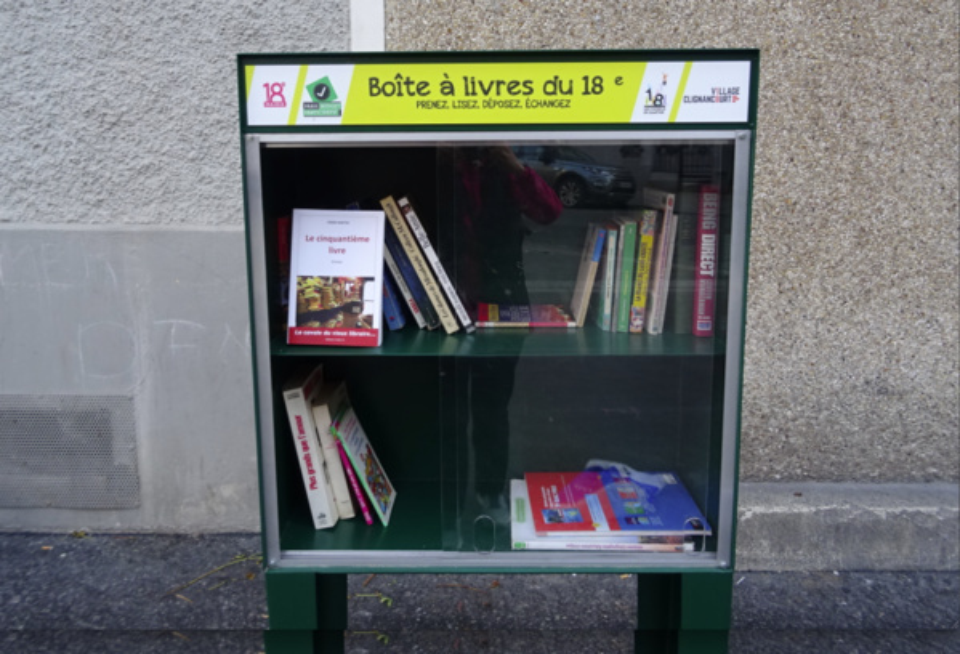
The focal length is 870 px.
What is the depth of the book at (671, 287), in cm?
233.6
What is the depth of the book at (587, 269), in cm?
242.4
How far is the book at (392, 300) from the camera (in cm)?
245.9
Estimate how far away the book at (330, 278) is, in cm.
229.5
